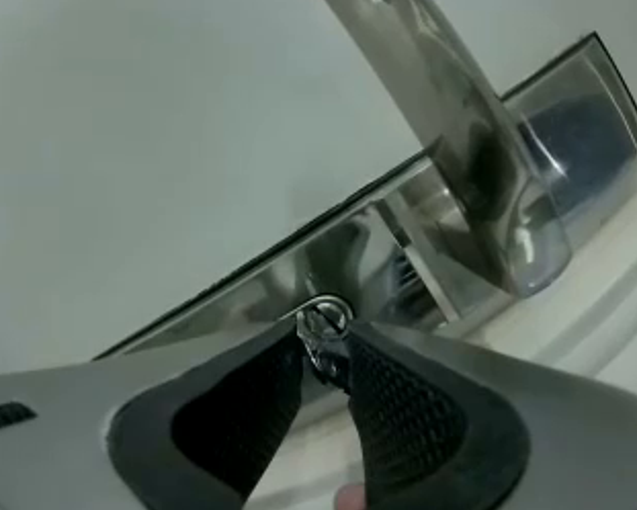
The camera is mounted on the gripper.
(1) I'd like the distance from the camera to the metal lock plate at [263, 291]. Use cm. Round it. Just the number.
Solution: 13
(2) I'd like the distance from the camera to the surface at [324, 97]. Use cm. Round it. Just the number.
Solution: 12
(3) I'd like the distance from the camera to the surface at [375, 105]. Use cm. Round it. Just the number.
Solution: 12
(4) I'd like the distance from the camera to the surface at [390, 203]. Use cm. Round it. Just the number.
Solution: 12
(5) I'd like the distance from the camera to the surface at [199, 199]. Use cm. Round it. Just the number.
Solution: 14
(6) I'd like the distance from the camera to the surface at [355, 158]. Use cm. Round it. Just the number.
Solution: 13
